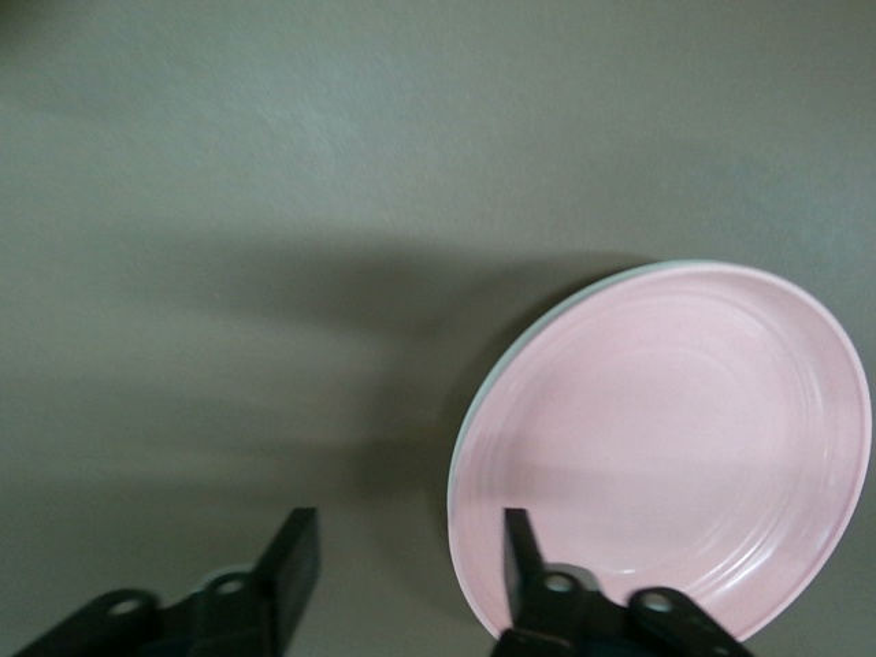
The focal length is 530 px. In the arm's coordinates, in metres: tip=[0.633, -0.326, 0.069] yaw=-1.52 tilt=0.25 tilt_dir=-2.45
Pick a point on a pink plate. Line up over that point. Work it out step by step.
Pink plate: pixel (674, 423)
Spot straight below the gripper: (393, 429)
Gap right in the picture ~ 0.130 m
Gap up in the picture ~ -0.006 m
Picture right, in the arm's axes = (cos(yaw), sin(yaw)) = (cos(-1.52), sin(-1.52)) = (0.051, -0.999)
Picture up, in the arm's axes = (-sin(yaw), cos(yaw)) = (0.999, 0.051)
Move = gap right * picture right + gap up * picture up = 0.130 * (0.051, -0.999) + (-0.006) * (0.999, 0.051) = (0.001, -0.130) m
Target = tip + move = (0.633, -0.326) + (0.001, -0.130) = (0.634, -0.456) m
Distance to move = sqrt(0.001**2 + (-0.130)**2) = 0.130 m
Lined up already (within 0.02 m)? 0.130 >= 0.02, so no
